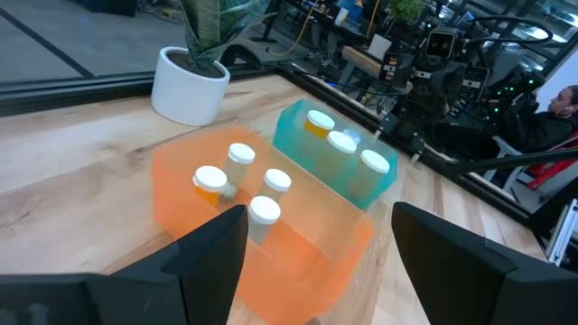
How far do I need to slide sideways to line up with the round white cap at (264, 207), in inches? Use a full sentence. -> Lining my fingers up with the round white cap at (264, 207) takes a sideways move of 1.3 in to the left.
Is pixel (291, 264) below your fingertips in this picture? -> Yes.
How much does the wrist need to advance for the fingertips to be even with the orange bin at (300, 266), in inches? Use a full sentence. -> To be level with the orange bin, the gripper must still advance 5.8 in.
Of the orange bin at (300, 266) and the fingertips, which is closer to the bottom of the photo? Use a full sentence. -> The orange bin at (300, 266) is nearer the bottom of the photo than the fingertips.
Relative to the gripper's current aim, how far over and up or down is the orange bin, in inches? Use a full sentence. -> Lining the jaws up with the orange bin requires a translation of 0.1 in to the left and 5.6 in down.
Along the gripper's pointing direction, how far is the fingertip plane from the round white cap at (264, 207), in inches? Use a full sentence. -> Depth-wise, along the approach, the round white cap at (264, 207) lies in front of the fingers by 4.7 in.
